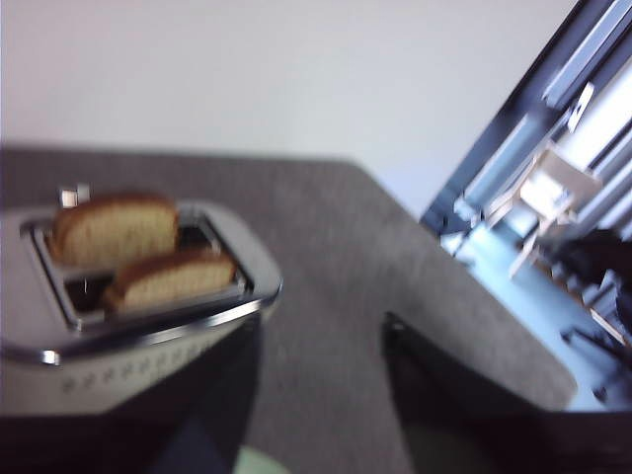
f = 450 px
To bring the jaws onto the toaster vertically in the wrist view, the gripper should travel 11.2 cm down.
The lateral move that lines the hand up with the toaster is 16.8 cm left.
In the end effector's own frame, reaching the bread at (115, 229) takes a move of 17.6 cm left, 5.5 cm down and 24.4 cm forward.
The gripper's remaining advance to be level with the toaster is 14.0 cm.
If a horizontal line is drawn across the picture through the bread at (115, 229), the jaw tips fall below it.
